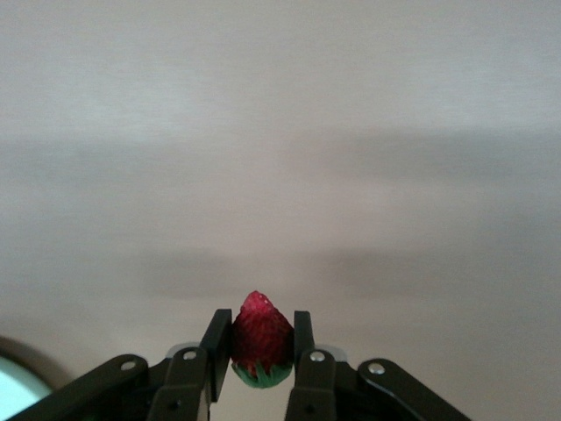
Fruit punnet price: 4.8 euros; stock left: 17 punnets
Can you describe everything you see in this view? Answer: A red strawberry with its green leaves pointing down is between the two black jaws of my gripper. Behind it is a plain, softly shiny grey surface with blurry darker bands. At the bottom left corner, part of a pale blue-green object with a curved edge is visible.
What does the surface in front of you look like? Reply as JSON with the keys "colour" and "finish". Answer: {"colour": "grey", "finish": "smooth with a soft sheen"}
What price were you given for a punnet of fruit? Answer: 4.8 euros
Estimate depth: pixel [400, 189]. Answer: I'd say 23.3 cm.
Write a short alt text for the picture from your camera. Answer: A black robot gripper holds a red strawberry over a plain grey surface.
